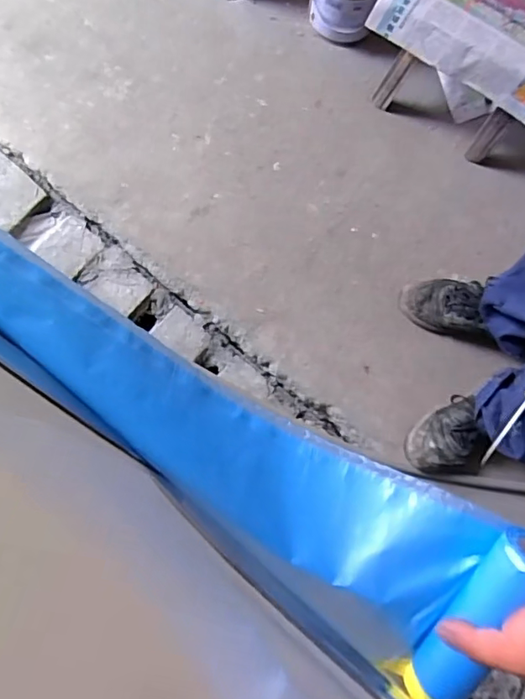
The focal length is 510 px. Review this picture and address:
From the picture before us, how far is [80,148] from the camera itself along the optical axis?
0.983 meters

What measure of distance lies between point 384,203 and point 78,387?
786 mm

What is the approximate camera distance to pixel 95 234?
39.42 inches

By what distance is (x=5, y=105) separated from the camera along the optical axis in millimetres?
991

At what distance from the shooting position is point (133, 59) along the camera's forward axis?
39.43 inches

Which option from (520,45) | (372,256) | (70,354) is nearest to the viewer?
(70,354)

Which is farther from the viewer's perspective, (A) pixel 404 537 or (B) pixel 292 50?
(B) pixel 292 50

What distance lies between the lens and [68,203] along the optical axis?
100.1 centimetres

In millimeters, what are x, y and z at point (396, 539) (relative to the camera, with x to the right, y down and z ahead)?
(106, 143, 447)

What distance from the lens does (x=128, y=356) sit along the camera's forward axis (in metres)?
0.418

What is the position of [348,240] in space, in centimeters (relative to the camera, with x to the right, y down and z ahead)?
(17.1, -22.5, 99.3)

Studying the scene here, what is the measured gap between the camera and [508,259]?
1.020 metres

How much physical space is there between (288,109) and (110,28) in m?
0.436

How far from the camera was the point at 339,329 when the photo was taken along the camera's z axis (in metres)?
0.980

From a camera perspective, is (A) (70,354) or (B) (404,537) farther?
(B) (404,537)

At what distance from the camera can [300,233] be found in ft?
3.270

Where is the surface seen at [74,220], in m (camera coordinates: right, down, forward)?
(-0.385, -0.271, 1.005)

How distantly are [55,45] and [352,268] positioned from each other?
0.809 m

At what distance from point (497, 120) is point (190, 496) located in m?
0.902

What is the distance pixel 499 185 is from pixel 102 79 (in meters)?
0.869

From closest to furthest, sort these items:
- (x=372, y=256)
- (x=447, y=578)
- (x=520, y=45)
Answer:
(x=447, y=578) → (x=520, y=45) → (x=372, y=256)

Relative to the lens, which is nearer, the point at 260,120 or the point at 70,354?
the point at 70,354

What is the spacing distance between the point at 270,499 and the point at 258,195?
0.690 meters
